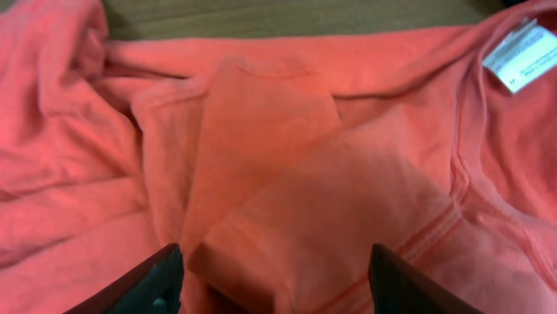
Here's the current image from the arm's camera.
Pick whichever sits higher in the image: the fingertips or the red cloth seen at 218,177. the red cloth seen at 218,177
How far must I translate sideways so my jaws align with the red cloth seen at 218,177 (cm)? 2.9 cm left
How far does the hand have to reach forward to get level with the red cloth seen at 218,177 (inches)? 1.9 in
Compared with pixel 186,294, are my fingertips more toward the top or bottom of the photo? top
